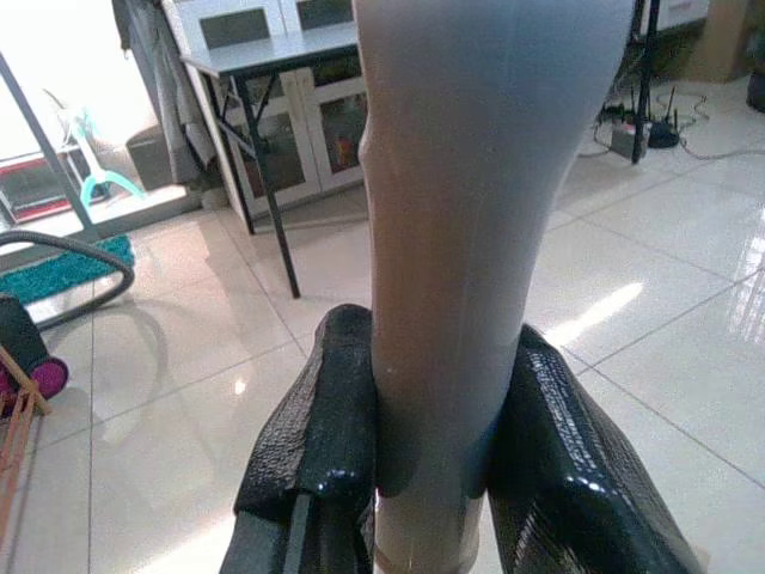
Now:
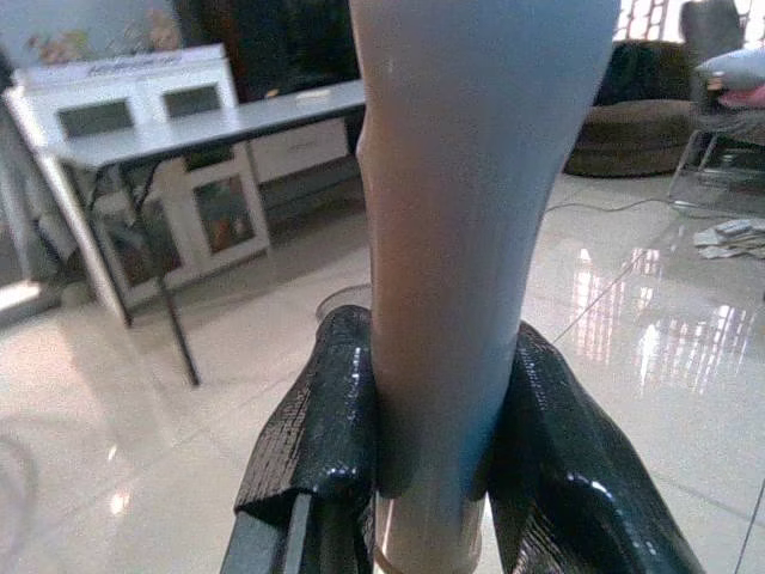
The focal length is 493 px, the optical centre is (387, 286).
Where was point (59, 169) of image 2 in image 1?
[200, 78]
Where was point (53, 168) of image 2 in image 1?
[197, 76]
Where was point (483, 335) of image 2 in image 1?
on the gripper
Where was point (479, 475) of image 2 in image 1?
on the gripper
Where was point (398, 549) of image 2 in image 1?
moved
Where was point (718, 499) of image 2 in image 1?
out of view
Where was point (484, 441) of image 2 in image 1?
on the gripper
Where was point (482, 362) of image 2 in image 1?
on the gripper
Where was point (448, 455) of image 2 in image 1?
on the gripper
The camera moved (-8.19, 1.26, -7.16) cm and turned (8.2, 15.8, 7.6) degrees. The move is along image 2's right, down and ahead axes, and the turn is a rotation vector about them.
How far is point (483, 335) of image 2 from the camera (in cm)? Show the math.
Same point in image 1: it moves with the camera, so can't triangulate
Depth by eye ≈ 6.0 cm
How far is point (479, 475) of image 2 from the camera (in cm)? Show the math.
Same point in image 1: it moves with the camera, so can't triangulate
Depth by eye ≈ 7.5 cm
